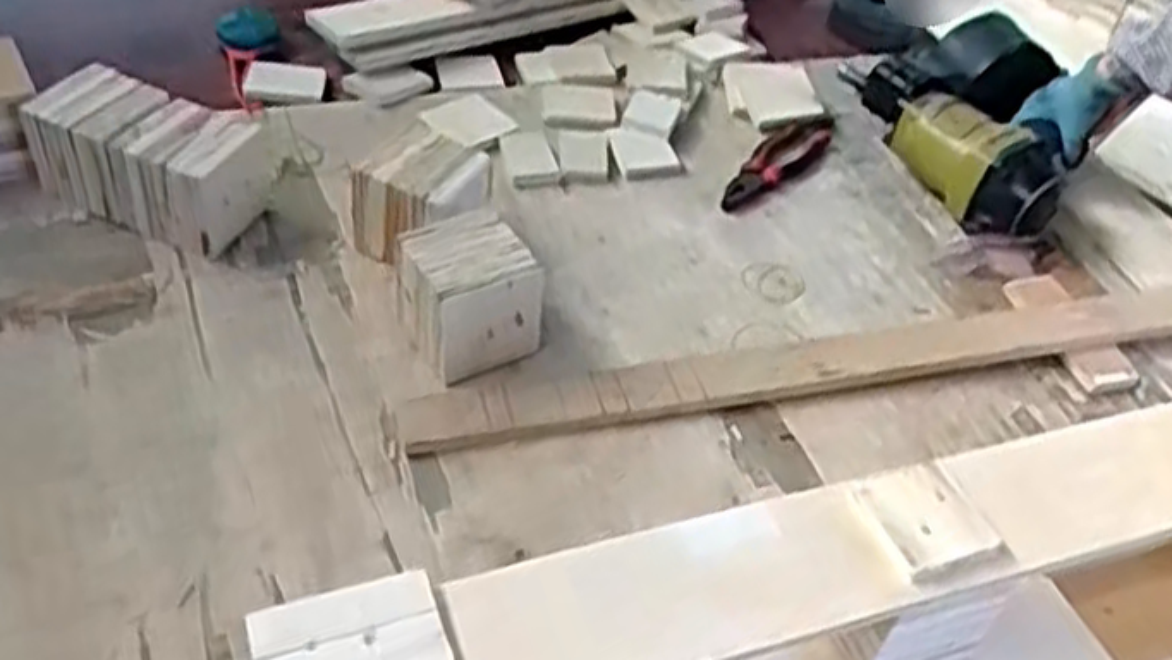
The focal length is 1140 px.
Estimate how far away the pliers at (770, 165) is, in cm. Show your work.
Edges: (725, 187), (834, 124)
True size across the view ≈ 12.9 cm
Size in pixels = √((834 − 725)² + (187 − 124)²) = 126 px
Depth = focal length × true size ÷ size in pixels = 1140 × 12.9 ÷ 126 = 116.7 cm
